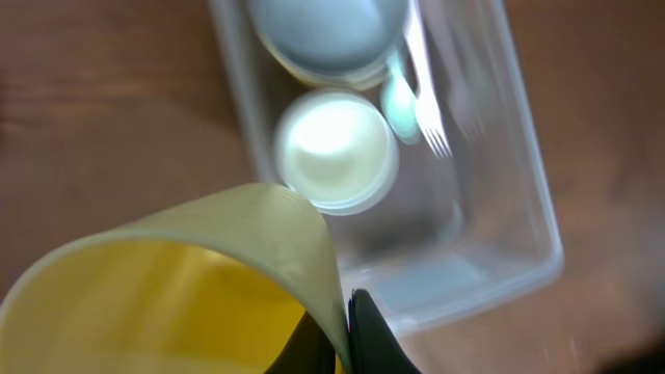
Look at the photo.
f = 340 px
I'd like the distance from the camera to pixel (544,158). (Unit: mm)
roughly 339 mm
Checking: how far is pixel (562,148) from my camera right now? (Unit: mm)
roughly 342 mm
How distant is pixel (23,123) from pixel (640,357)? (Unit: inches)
roughly 24.7 in
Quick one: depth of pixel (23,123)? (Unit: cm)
roughly 28.0 cm
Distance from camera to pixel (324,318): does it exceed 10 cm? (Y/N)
N
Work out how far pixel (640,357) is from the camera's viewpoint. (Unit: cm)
roughly 34.7 cm
